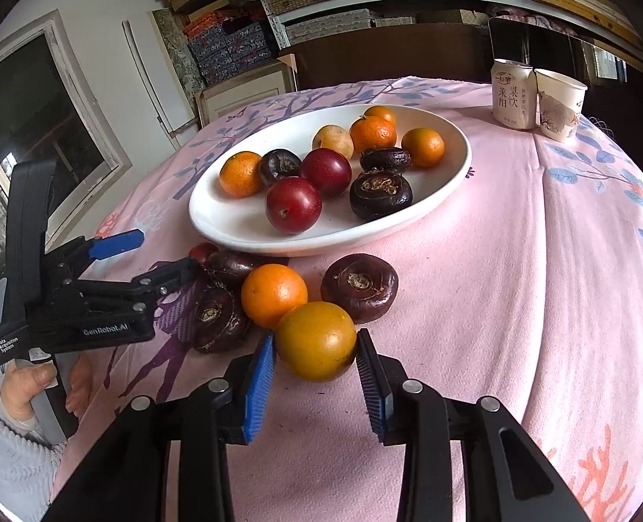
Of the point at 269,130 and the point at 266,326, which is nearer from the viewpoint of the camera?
the point at 266,326

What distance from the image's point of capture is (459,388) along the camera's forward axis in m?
0.101

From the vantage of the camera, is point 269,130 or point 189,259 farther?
point 269,130

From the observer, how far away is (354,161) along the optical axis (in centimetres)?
24.6

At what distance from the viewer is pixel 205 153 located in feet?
1.423

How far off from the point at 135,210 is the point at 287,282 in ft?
1.211

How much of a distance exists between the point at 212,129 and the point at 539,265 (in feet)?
2.216

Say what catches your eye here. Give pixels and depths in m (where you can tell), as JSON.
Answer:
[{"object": "paper cup", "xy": [560, 103]}, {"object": "drink can", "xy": [512, 98], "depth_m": 0.218}, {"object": "white plate", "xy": [228, 233]}, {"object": "grey sleeve", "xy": [4, 458]}, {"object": "yellow-orange fruit", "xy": [315, 335], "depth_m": 0.105}]

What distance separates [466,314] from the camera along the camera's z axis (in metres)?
0.126

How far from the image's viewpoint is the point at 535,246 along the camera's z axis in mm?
135

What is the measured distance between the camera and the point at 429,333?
12.6 centimetres

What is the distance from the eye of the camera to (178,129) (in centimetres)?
124.1

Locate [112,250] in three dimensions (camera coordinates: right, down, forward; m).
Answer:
(-0.191, -0.011, 0.190)

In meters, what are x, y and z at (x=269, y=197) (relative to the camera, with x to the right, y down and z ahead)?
(-0.035, -0.043, 0.176)

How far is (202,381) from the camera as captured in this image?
139 mm

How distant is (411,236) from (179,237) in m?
0.229

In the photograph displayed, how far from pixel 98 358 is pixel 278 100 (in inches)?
23.59

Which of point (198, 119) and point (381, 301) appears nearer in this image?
point (381, 301)
